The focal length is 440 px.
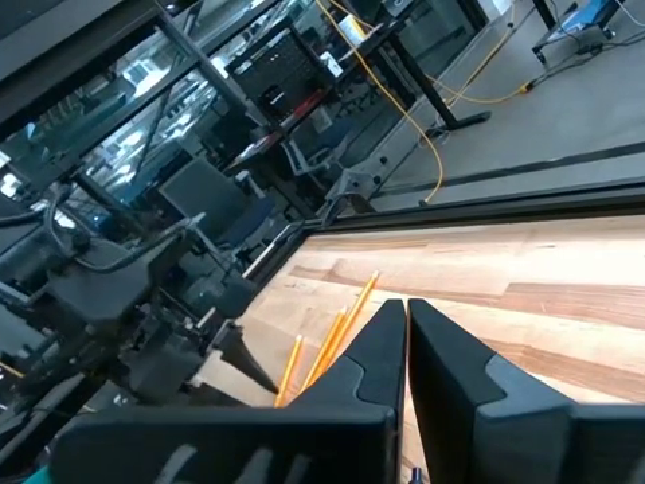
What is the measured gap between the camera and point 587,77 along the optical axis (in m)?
2.30

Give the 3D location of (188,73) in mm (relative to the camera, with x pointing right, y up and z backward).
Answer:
(-1025, 1306, -3466)

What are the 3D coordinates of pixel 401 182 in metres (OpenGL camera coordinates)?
(0.586, 0.441, -3.173)

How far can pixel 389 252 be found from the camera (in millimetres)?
533

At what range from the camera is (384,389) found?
62 mm

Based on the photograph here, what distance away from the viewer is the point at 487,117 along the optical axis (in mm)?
2871

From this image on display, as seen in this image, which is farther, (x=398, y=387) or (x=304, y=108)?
(x=304, y=108)

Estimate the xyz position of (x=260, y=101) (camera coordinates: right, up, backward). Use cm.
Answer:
(-31.0, 71.0, -223.3)

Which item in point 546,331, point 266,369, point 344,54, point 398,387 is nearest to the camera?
point 398,387

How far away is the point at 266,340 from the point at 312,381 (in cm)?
16.8

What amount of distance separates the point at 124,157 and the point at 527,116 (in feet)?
9.35

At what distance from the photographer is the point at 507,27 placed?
12.548 feet

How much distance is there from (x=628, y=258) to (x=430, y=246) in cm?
21.7

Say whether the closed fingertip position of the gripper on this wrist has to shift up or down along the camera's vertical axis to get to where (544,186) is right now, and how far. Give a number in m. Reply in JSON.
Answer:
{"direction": "up", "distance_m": 0.268}

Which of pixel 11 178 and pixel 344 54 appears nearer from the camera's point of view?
pixel 344 54

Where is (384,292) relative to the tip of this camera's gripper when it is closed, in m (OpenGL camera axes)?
(0.047, -0.036, -0.362)

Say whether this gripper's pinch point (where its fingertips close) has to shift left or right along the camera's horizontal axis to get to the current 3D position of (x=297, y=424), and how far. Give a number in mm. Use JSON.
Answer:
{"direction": "left", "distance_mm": 23}

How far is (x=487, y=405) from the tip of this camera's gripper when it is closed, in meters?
0.05

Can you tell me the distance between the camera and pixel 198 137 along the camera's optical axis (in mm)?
3525

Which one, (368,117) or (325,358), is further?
(368,117)

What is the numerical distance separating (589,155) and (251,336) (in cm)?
177.3

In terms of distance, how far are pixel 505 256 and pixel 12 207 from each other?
1.671ft

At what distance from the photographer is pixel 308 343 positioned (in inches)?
19.94

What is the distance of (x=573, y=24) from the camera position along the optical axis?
2.56 metres

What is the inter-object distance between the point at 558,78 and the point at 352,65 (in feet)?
4.23

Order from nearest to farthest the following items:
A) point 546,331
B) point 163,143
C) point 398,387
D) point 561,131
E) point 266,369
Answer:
1. point 398,387
2. point 546,331
3. point 266,369
4. point 561,131
5. point 163,143

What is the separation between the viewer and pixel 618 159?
162.3 cm
